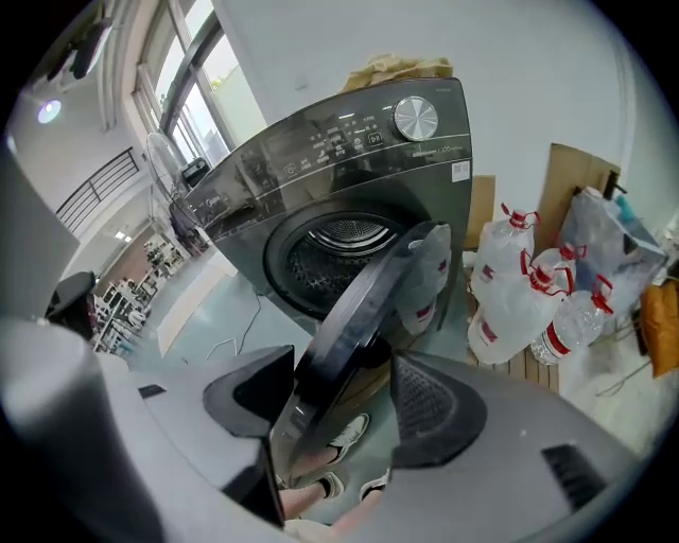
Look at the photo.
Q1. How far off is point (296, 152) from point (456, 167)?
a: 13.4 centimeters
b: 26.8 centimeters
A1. b

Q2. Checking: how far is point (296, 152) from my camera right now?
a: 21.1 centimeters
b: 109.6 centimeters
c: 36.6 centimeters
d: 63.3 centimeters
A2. a

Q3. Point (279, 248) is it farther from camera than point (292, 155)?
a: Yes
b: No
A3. a

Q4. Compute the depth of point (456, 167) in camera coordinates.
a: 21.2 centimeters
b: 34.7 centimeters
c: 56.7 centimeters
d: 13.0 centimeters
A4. a

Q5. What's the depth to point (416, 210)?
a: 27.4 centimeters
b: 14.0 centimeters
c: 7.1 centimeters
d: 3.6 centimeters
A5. a

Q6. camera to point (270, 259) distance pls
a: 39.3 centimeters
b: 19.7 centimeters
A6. a

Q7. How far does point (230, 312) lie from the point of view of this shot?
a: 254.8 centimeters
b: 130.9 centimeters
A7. b

